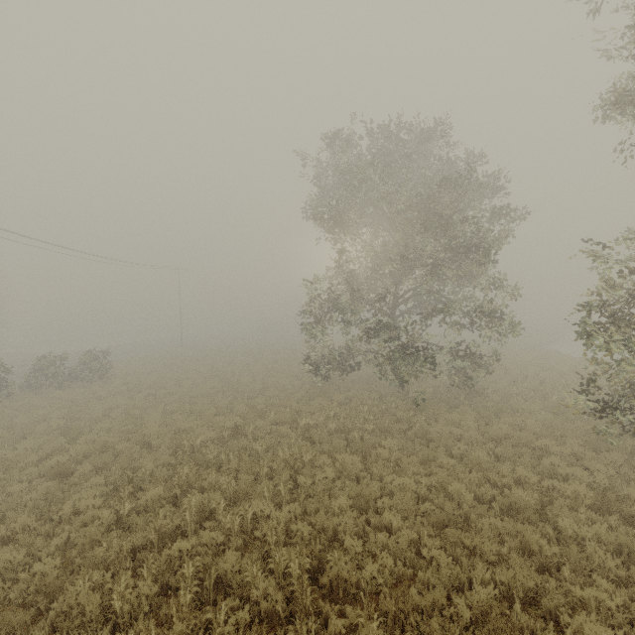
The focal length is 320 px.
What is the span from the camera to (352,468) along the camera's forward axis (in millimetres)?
9906

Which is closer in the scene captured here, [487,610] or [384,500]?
[487,610]

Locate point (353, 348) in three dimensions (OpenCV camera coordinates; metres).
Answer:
(1.97, 1.70, 17.27)

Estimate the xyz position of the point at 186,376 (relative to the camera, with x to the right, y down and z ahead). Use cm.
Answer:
(-1071, 481, 2588)

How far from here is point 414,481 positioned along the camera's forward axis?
30.8 ft

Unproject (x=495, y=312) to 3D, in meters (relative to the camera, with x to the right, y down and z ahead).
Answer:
(7.75, -0.24, 13.82)

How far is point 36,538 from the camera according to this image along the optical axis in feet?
25.7

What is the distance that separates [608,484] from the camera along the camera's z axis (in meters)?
8.34

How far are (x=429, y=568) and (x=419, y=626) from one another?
131 cm

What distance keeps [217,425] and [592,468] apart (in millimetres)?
13247

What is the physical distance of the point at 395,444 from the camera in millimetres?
10953

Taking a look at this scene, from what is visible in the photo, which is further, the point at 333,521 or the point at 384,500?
the point at 384,500

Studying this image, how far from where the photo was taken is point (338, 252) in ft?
53.5

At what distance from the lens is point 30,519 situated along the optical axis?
7859mm

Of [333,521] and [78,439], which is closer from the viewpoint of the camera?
[333,521]

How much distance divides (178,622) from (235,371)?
22791 millimetres

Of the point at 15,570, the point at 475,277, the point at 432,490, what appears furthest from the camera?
the point at 475,277

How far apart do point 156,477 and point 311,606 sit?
6943mm

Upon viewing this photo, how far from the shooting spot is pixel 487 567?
6141 millimetres

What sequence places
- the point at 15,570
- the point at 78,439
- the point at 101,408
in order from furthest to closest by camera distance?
1. the point at 101,408
2. the point at 78,439
3. the point at 15,570
